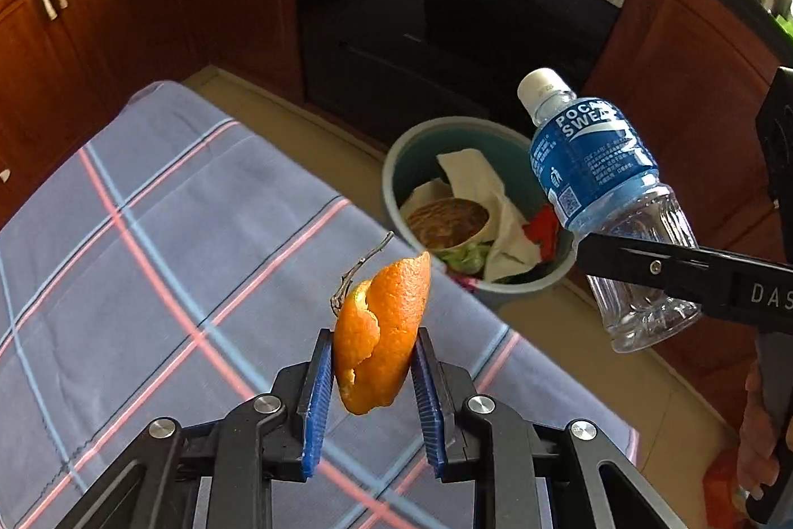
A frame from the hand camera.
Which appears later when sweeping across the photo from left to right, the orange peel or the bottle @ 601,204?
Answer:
the bottle
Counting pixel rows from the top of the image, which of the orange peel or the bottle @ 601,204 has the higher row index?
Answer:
the orange peel
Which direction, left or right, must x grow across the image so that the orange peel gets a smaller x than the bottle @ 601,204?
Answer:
right
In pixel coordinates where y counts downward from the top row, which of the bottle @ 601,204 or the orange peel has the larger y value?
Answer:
the orange peel
